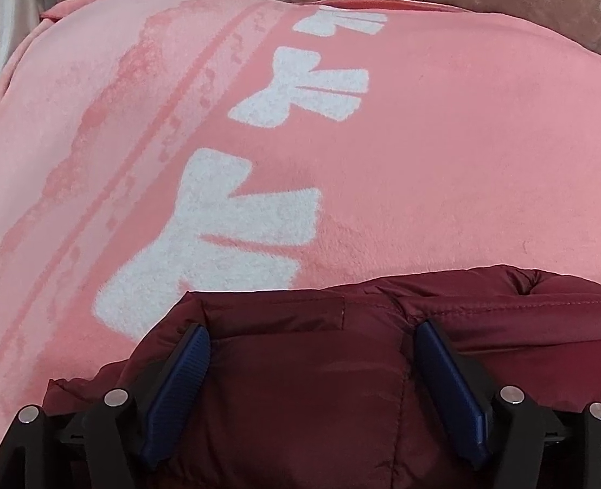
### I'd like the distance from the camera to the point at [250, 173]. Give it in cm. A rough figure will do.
18 centimeters

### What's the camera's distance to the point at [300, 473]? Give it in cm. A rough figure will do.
7 centimeters

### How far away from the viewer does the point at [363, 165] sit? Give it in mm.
187 millimeters

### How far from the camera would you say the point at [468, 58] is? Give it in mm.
254 millimeters

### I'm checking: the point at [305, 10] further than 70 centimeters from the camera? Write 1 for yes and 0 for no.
0

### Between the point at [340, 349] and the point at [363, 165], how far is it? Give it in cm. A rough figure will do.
12 centimeters

